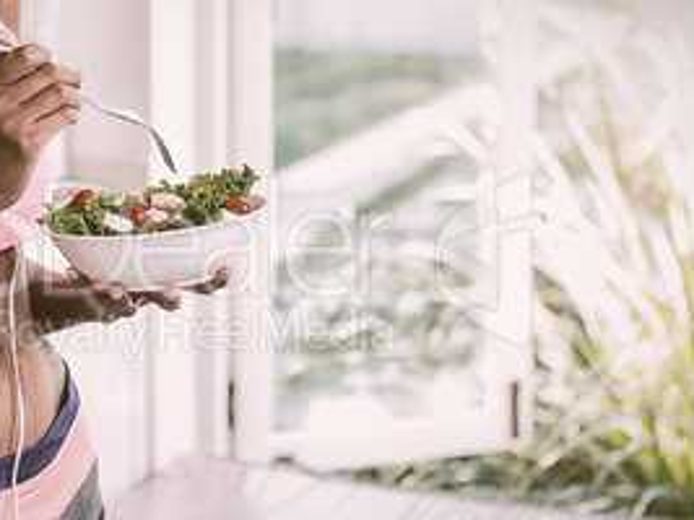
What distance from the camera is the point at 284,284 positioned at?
3.36 m

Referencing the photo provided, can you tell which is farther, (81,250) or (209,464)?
(209,464)

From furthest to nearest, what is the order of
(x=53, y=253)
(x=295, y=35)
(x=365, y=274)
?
(x=365, y=274) > (x=295, y=35) > (x=53, y=253)

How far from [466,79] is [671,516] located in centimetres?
106

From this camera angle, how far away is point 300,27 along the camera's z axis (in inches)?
119

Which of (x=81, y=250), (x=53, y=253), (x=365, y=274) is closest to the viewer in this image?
(x=81, y=250)

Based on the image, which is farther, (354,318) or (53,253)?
(354,318)

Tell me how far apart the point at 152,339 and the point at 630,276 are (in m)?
1.16

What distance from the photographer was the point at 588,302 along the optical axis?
3.69 m

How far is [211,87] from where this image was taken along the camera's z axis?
118 inches

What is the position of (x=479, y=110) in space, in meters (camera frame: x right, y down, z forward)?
(0.24, -0.28, 3.19)

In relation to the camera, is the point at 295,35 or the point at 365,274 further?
the point at 365,274

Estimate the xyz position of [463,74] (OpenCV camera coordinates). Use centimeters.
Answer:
(21, -34, 316)

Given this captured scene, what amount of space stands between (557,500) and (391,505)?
2.10ft

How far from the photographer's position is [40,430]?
1.38 m

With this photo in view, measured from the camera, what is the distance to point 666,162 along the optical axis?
3751mm

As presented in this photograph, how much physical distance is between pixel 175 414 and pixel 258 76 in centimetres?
65

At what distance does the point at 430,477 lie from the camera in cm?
372

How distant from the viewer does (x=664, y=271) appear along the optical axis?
3.66 m

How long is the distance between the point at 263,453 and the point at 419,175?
636 mm

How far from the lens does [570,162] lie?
3.85m

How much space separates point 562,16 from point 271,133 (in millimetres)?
859

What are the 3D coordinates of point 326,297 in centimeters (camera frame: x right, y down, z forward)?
(-4, 8, 343)
